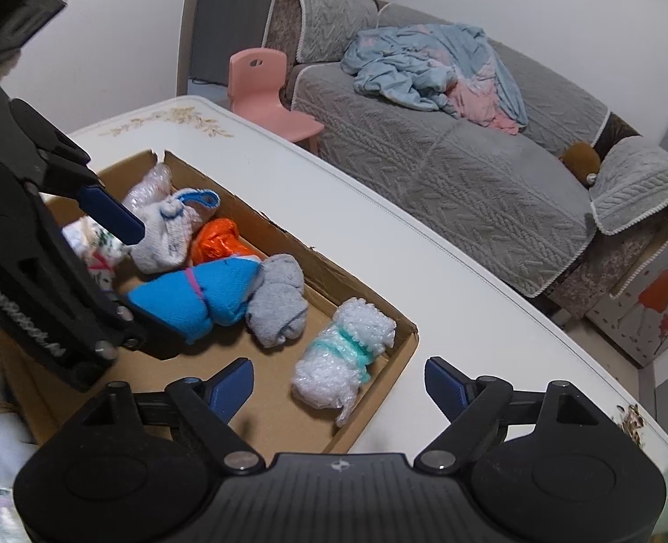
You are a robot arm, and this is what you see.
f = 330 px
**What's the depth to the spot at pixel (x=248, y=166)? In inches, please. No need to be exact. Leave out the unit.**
16

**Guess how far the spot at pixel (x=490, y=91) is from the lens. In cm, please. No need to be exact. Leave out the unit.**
106

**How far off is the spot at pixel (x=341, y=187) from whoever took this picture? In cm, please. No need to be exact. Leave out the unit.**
41

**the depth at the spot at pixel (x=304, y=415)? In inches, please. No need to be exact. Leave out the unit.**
8

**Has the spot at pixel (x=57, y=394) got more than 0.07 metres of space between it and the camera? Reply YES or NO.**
YES

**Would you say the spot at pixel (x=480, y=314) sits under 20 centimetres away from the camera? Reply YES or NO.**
NO

